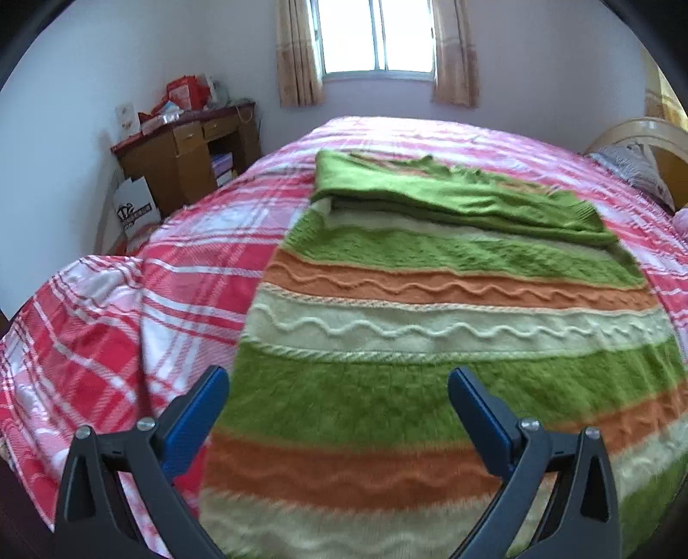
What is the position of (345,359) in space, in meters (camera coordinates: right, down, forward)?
(0.006, 0.037, 0.142)

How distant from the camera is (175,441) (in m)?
0.063

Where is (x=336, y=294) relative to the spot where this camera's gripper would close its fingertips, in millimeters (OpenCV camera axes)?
(1, -33, 43)

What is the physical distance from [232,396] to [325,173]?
0.250 metres

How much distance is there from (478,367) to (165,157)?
1.686 m

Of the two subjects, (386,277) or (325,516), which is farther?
(386,277)

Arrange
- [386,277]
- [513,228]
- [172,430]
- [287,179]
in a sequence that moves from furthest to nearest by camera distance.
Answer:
[287,179] → [513,228] → [386,277] → [172,430]

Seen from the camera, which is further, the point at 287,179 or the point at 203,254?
the point at 287,179

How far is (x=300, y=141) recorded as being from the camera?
26.97 inches

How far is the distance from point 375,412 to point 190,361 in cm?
12.1

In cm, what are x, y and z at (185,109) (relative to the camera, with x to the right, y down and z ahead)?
(-114.8, -140.9, 140.6)

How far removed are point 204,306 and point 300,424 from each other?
0.117m

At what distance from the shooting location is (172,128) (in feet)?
3.416

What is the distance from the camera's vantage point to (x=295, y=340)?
0.152m

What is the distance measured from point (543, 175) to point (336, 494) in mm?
638

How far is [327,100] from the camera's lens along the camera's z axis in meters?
1.772

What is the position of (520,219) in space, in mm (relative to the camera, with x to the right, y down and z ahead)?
(193, -77, 217)

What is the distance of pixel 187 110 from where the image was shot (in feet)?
4.488

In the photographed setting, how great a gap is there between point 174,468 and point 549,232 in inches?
13.23

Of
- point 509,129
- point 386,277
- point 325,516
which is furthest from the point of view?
point 509,129

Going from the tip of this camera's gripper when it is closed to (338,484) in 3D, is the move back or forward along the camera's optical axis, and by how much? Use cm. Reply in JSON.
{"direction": "back", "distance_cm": 3.1}

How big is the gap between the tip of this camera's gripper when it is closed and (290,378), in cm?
2.7

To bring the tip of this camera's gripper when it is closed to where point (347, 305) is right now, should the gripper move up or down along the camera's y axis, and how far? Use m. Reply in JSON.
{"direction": "up", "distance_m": 0.027}

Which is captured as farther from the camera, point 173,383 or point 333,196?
point 333,196

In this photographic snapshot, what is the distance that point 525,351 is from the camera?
0.419 ft

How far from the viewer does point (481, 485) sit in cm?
8.7

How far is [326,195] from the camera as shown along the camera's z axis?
0.237 metres
